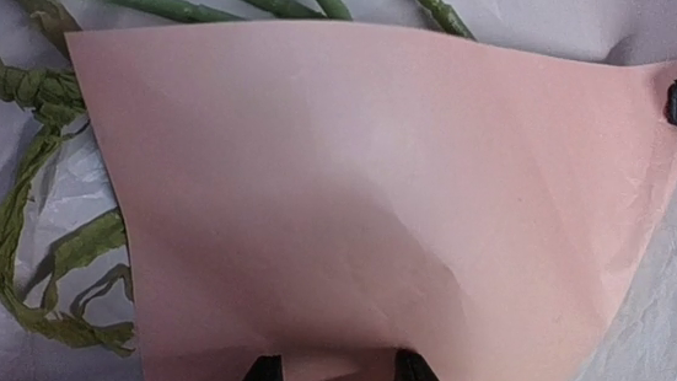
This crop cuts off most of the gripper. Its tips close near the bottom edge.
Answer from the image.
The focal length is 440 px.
Teleop question: on the wrist feed, do I drive up or down to aim at the paper at (344, 193)? Reply in plain English. Head up to aim at the paper at (344, 193).
After going 1 centimetre forward, am I still short of the paper at (344, 193)? yep
